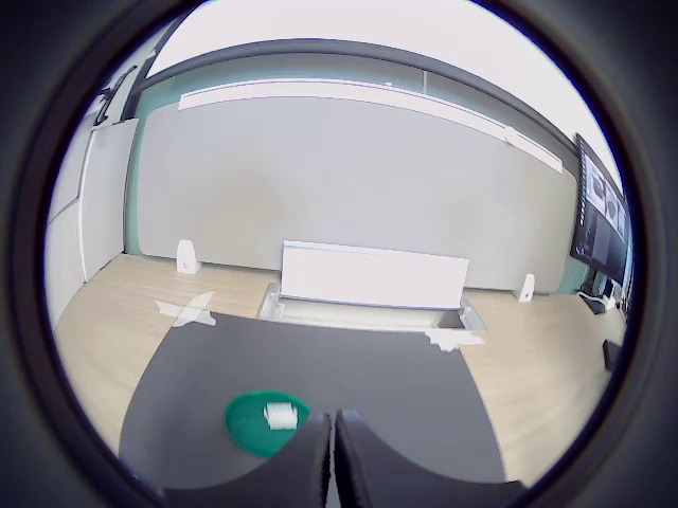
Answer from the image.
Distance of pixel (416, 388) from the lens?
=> Approximately 0.298 m.
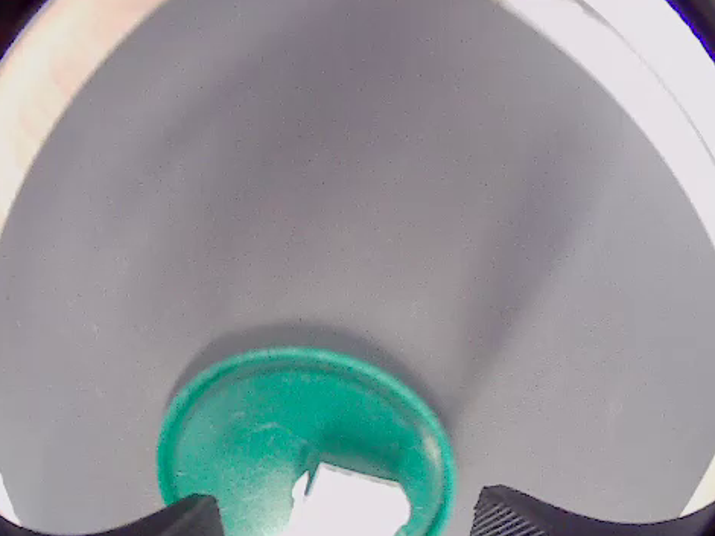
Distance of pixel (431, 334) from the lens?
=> Approximately 0.110 m.
